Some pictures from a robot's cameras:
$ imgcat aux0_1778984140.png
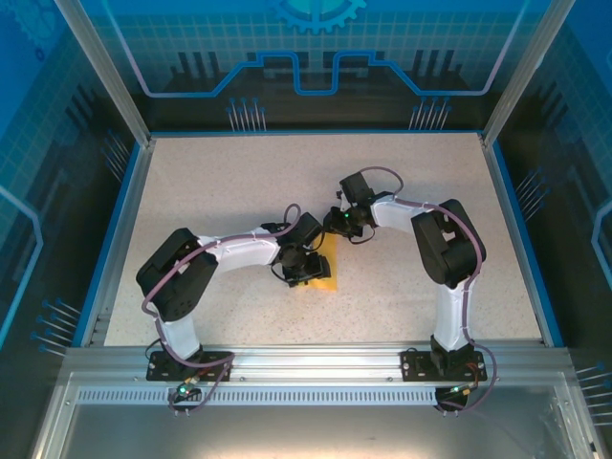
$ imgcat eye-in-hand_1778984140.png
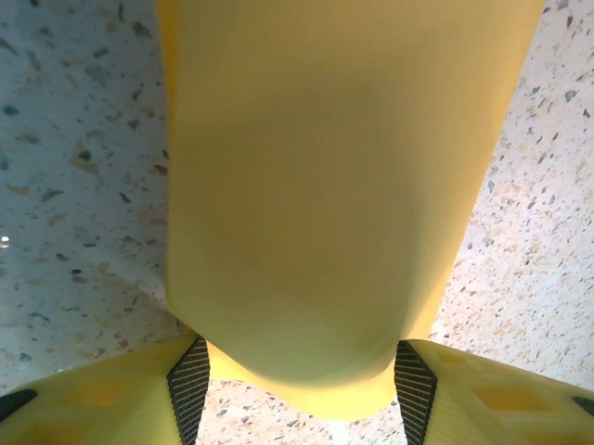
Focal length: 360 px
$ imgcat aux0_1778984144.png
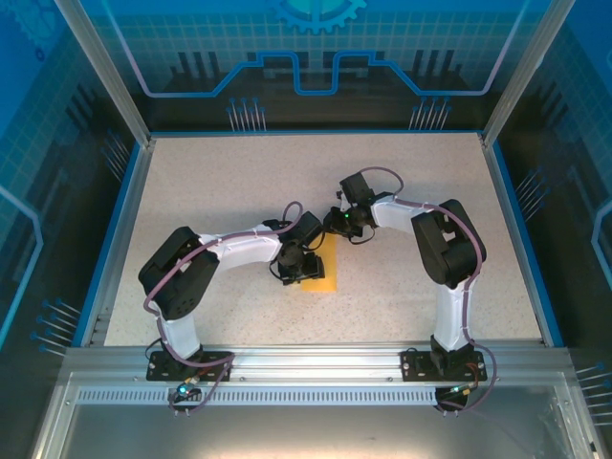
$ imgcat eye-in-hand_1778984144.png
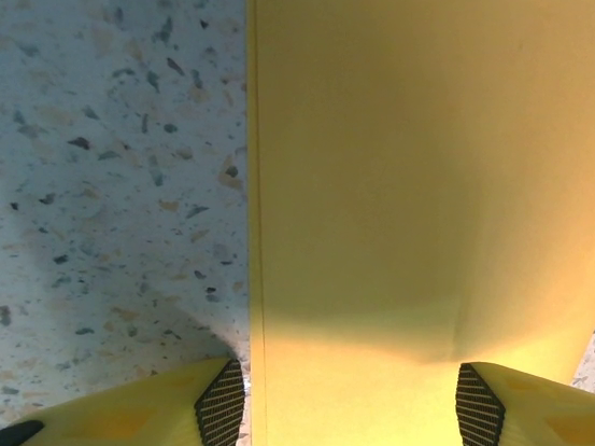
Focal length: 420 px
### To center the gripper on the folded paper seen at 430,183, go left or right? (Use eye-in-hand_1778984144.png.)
right

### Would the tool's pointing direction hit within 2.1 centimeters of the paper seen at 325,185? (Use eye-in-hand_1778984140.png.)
no

